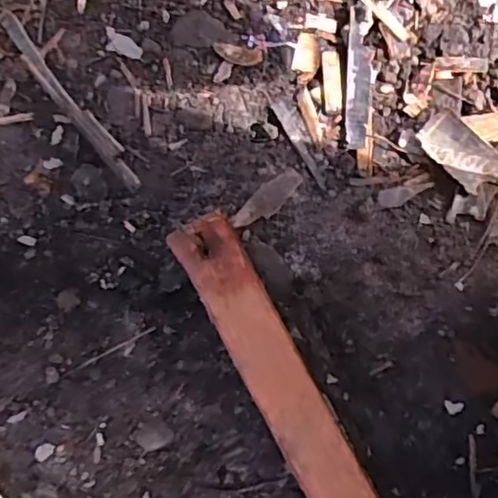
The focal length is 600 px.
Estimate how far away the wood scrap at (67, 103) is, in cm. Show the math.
Edge pixels: (1, 17), (139, 187)
Real size ≈ 17.5 cm
Apparent size = sqrt((139 - 1)^2 + (187 - 17)^2) = 219 px
Depth = focal length * real size / apparent size = 600 * 17.5 / 219 = 47.9 cm
